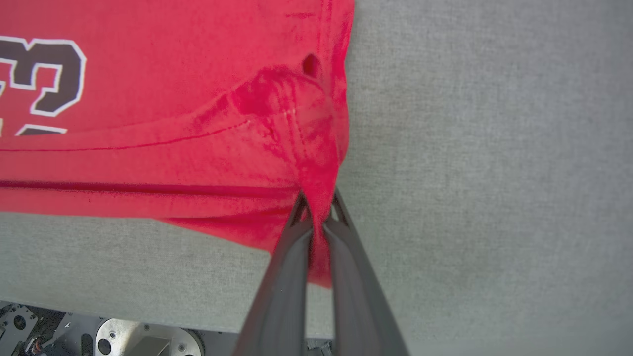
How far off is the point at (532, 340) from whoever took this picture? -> 15.3 cm
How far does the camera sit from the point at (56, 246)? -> 15.1 cm
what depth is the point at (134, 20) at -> 12.8 cm
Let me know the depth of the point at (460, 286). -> 14.9 cm
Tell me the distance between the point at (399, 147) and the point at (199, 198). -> 11.8 cm
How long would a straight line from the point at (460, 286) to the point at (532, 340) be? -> 6.8 cm
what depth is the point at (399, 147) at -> 14.0 cm
